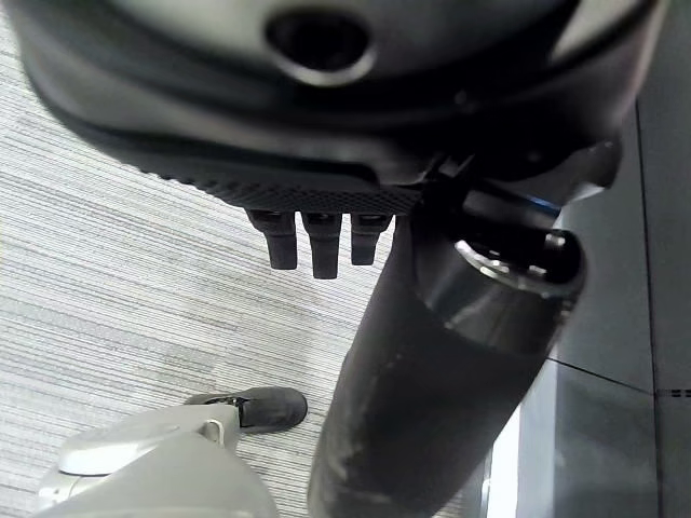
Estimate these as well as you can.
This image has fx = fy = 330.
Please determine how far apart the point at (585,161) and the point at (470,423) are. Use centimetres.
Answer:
6.6 cm.
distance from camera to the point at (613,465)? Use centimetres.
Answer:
52.9 cm.
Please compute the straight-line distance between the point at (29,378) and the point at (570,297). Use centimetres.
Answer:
69.3 cm.
